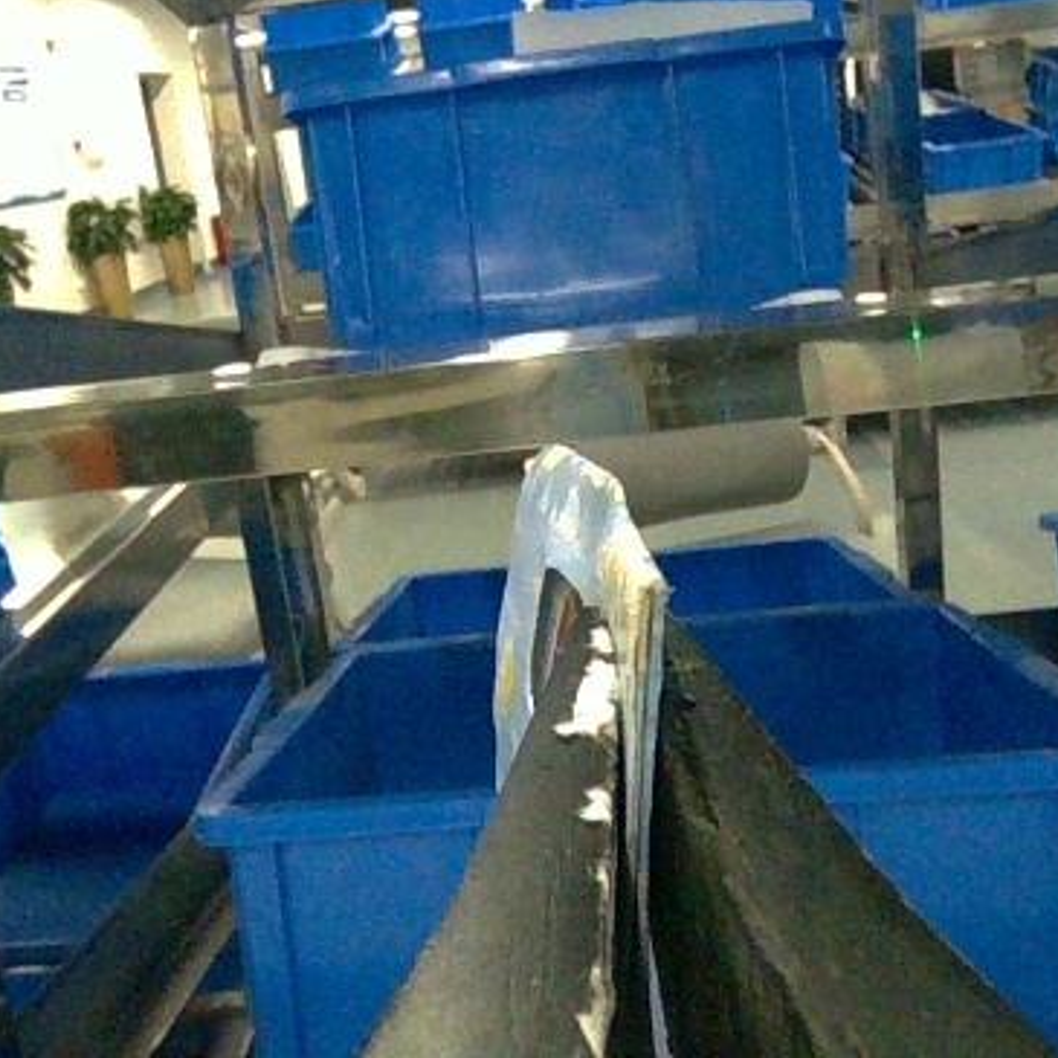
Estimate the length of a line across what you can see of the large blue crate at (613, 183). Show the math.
Physical size ≈ 32.6 cm
Edge pixels: (319, 219), (837, 157)
Apparent size = √((837 − 319)² + (219 − 157)²) = 522 px
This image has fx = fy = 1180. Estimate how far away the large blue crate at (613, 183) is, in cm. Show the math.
Distance = focal length × physical size / apparent size = 1180 × 32.6 / 522 = 73.7 cm
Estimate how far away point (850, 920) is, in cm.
6.6
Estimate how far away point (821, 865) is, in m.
0.069
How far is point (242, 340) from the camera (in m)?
1.061
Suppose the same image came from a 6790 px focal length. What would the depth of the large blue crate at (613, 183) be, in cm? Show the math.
Distance = focal length × physical size / apparent size = 6790 × 32.6 / 522 = 424.0 cm
